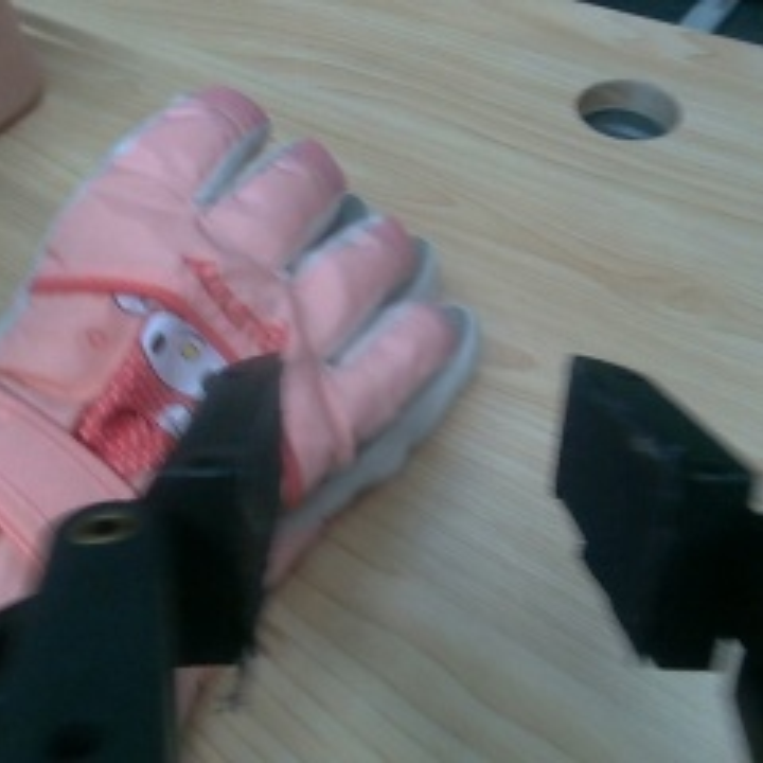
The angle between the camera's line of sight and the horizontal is 56 degrees.
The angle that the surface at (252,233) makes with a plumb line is 53 degrees.
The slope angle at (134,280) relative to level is 23 degrees.
